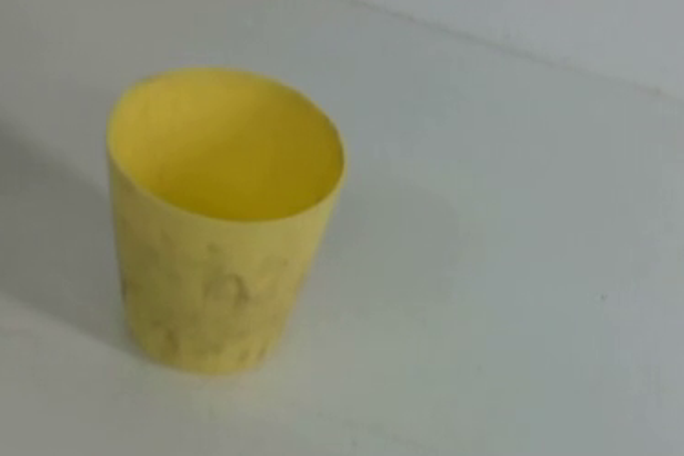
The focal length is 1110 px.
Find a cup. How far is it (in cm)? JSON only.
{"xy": [224, 158], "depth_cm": 38.8}
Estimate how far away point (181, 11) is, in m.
0.536
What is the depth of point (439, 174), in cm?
49.5
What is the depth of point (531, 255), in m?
0.472
